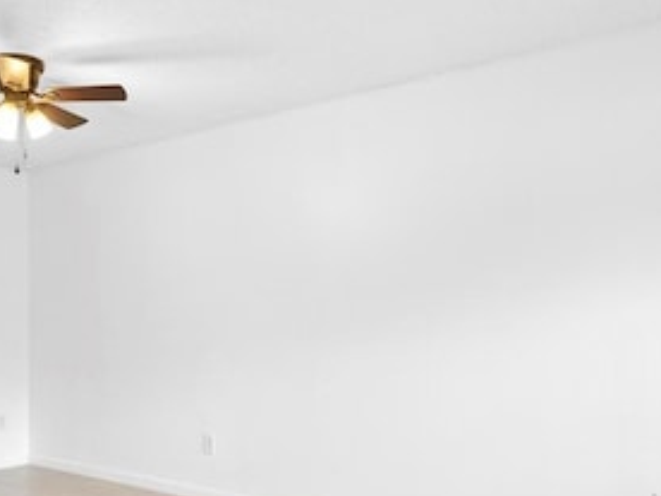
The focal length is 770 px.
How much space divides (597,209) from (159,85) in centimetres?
223

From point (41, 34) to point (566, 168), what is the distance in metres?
2.48

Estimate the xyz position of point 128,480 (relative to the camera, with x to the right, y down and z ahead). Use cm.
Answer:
(-147, 170, 539)

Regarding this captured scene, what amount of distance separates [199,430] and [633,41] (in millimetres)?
3227

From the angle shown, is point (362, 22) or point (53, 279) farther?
point (53, 279)

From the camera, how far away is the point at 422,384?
4315 mm

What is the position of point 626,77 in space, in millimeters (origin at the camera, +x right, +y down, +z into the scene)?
(1245, -716, 3909)

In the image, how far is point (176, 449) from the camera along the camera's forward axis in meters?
5.20

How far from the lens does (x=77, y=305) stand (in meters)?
5.79

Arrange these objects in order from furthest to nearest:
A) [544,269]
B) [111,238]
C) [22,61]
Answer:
[111,238], [544,269], [22,61]

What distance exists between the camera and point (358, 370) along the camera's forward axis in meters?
4.53

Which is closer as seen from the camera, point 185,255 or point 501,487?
point 501,487

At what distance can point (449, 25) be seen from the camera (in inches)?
145

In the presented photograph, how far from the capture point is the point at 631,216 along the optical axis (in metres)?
3.84

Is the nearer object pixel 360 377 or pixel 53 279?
pixel 360 377

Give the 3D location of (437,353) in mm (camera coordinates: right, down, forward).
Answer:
(541, 571, 4292)

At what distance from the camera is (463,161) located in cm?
429

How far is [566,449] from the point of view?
3897mm

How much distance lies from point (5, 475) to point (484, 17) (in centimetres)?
449

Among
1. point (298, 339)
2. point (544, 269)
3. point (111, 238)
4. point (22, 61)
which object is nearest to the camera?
point (22, 61)

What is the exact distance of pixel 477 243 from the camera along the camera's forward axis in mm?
4222

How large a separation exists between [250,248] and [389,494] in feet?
5.69

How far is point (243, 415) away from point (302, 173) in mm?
1567
